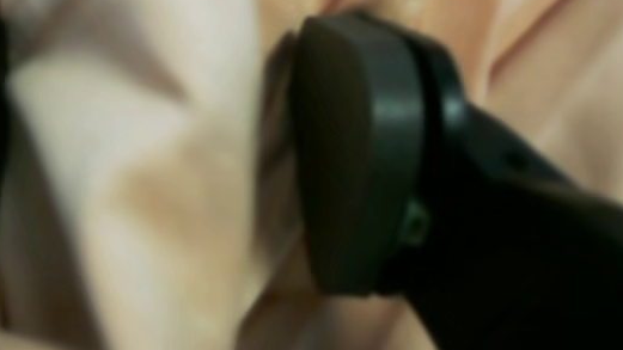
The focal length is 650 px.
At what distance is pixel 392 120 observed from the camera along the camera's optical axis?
3.13 inches

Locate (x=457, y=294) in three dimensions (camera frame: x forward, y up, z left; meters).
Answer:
(0.089, -0.015, -0.017)

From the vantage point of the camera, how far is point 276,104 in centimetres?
10.5

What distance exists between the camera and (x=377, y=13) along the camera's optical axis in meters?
0.11

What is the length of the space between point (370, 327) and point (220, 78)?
0.183ft

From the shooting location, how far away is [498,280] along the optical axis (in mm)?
83

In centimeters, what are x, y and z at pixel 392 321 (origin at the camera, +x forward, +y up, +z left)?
(12.2, -2.5, -1.3)

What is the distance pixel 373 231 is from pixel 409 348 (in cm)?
4.5

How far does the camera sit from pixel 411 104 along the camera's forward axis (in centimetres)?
8.0

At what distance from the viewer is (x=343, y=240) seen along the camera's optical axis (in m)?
0.09

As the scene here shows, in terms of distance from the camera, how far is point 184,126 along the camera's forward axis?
88mm

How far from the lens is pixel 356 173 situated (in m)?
0.08

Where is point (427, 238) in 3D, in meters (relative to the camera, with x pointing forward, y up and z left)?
(0.090, -0.008, -0.014)

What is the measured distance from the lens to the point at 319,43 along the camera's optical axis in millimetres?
94
